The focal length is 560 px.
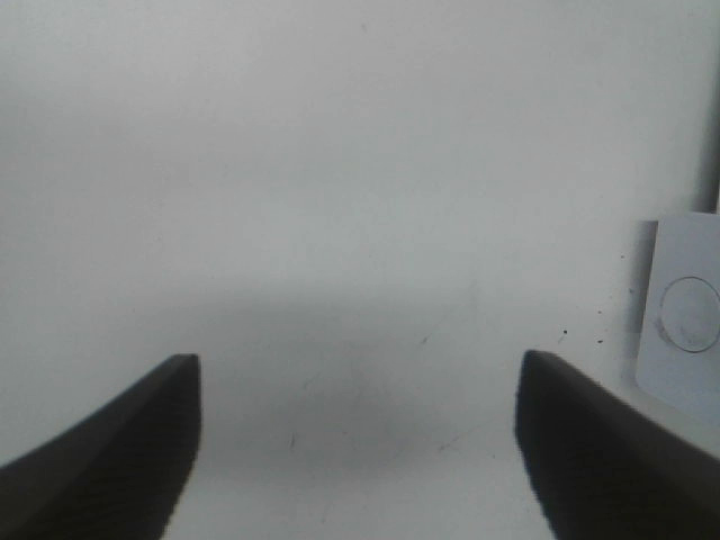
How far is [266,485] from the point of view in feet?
0.914

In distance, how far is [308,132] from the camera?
0.260 metres

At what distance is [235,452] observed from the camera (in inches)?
10.73

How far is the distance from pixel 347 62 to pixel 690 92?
0.188 meters

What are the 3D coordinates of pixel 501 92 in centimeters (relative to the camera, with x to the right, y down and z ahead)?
(7.0, -7.8, 28.0)

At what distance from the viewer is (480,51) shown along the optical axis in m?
0.275

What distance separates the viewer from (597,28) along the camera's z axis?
0.288 m

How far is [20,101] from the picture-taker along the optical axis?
0.231m

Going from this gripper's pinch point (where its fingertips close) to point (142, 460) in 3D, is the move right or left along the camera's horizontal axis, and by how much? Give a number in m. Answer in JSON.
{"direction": "left", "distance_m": 0.034}

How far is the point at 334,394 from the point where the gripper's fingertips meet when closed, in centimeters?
16.7

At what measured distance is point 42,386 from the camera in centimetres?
24.7

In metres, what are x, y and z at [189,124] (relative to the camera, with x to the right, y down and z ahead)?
(-0.074, -0.055, 0.247)

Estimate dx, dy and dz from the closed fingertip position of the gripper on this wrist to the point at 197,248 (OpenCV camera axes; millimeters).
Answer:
(-74, -32, 135)

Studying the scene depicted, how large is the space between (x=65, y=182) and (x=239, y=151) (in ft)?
0.239

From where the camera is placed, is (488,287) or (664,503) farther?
(488,287)

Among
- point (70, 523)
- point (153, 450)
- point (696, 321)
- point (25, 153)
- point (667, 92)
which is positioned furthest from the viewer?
point (667, 92)

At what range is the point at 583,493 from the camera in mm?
93

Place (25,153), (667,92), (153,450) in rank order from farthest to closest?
(667,92)
(25,153)
(153,450)

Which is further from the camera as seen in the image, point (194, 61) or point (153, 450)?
point (194, 61)

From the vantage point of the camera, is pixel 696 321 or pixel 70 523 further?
pixel 696 321

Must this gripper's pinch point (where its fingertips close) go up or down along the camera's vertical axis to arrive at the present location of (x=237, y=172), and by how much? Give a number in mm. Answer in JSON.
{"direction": "up", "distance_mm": 66}

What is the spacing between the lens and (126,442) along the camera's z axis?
3.29 inches

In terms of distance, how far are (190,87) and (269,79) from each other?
0.034 m

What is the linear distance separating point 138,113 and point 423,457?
219mm

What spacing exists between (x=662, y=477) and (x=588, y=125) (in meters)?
0.254

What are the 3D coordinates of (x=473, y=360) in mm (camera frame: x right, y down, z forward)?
(60, 59, 298)

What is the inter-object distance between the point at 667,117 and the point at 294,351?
0.764 ft
